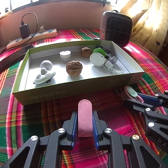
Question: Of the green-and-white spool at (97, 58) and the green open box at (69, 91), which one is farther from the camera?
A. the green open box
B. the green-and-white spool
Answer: B

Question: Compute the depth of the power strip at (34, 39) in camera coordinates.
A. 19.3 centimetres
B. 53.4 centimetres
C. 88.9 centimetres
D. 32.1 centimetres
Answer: D

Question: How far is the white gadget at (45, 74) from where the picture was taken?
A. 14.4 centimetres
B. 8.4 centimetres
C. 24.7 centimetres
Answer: A

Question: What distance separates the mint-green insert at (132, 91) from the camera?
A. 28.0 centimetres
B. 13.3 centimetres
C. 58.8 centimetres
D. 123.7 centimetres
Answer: B

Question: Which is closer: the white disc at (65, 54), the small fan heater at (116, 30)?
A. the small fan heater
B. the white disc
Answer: B

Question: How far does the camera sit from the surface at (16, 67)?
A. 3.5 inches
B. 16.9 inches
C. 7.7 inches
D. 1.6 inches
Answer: C

